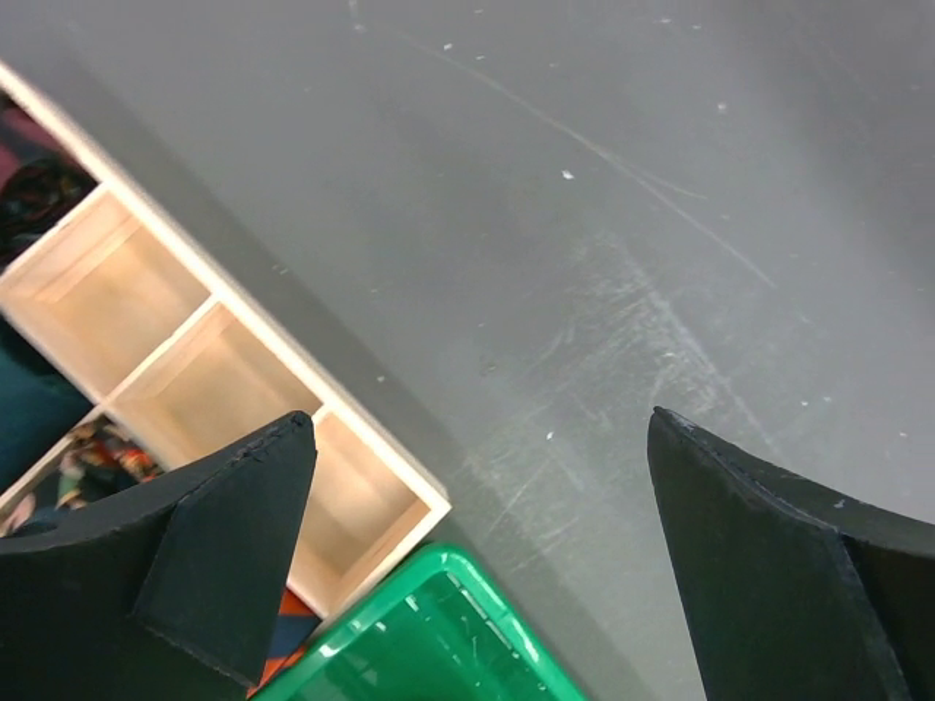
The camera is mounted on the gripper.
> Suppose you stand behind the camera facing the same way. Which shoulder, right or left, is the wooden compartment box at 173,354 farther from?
right
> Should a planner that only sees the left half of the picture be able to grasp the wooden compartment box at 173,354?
yes
